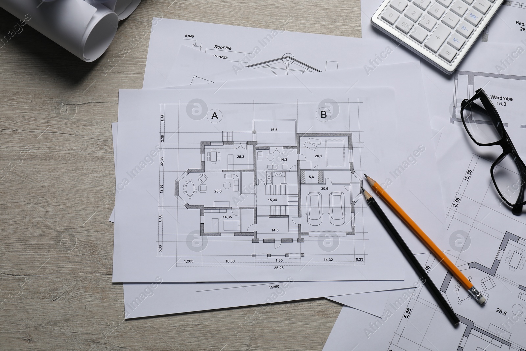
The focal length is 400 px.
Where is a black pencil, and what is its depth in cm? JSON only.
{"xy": [411, 258], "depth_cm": 40.2}
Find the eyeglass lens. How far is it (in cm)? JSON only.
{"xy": [509, 179], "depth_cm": 42.0}
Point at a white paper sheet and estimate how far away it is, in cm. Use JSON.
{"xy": [242, 294], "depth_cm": 39.9}
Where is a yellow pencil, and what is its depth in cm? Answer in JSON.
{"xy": [426, 240], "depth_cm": 40.4}
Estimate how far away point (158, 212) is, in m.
0.408
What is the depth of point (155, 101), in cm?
41.4
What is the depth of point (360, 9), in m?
0.426
